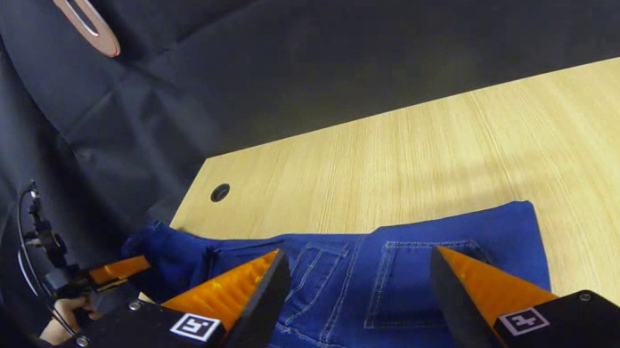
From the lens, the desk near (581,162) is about 24 centimeters away.
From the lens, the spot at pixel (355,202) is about 40 centimeters away.
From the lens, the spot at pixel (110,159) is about 64 centimeters away.
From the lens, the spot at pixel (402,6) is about 30 centimeters away.
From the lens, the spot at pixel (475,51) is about 33 centimeters away.
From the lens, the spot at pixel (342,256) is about 31 centimeters away.
